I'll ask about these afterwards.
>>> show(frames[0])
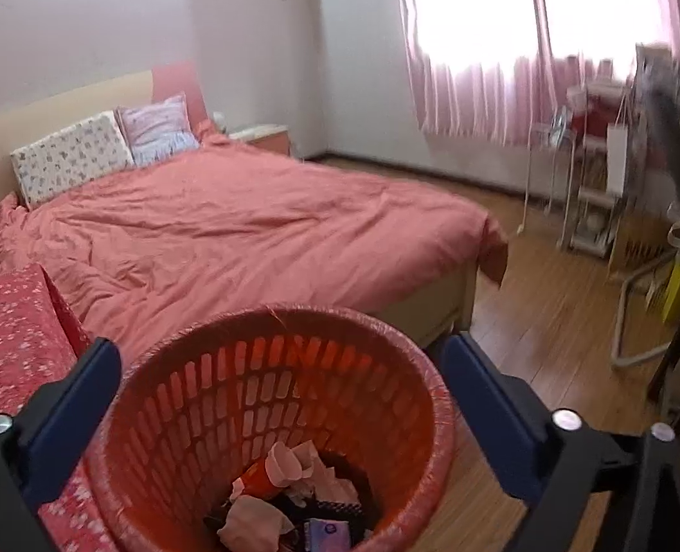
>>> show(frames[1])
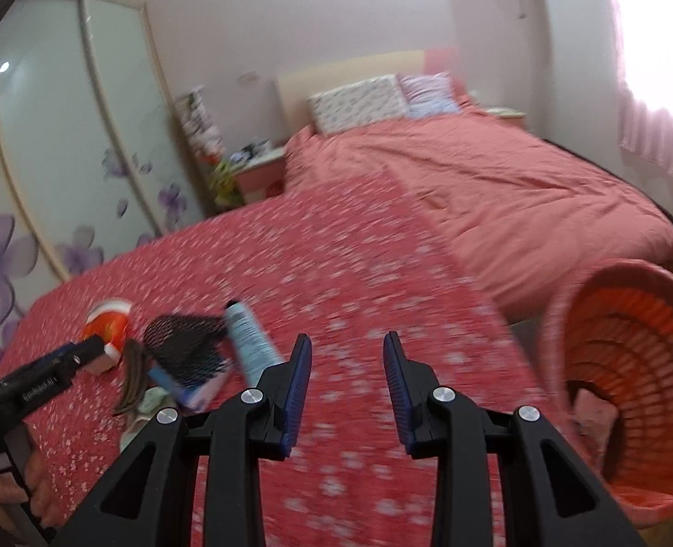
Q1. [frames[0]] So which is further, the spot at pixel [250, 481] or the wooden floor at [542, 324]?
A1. The wooden floor at [542, 324], I'd say.

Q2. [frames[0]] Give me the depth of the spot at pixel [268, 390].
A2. Roughly 41.9 centimeters from the viewpoint.

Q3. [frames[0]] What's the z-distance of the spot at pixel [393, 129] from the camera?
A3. I'd say 268.5 centimeters.

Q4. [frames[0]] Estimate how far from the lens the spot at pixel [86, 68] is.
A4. The spot at pixel [86, 68] sits about 172.4 centimeters away.

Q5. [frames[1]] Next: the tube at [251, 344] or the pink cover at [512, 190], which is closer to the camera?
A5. The tube is nearer the lens.

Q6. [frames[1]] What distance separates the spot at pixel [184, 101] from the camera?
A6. It's roughly 166.6 centimeters from the lens.

